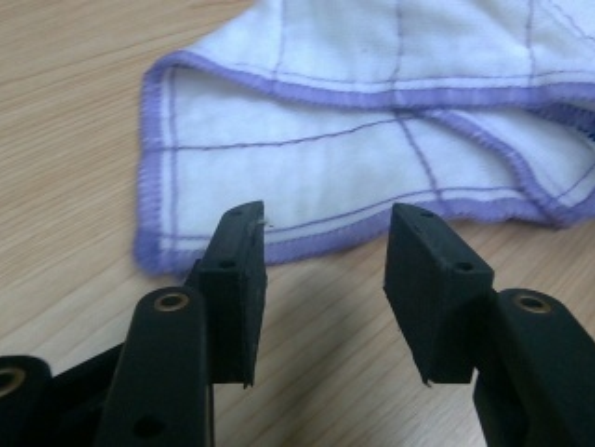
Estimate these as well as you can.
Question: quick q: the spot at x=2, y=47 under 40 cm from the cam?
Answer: yes

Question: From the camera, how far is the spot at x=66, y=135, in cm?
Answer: roughly 14.8 cm

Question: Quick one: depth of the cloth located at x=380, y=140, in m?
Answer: roughly 0.143 m

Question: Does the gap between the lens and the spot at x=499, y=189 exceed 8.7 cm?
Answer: yes

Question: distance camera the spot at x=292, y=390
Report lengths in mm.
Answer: roughly 109 mm

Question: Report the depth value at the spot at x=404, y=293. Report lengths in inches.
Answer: roughly 3.5 in

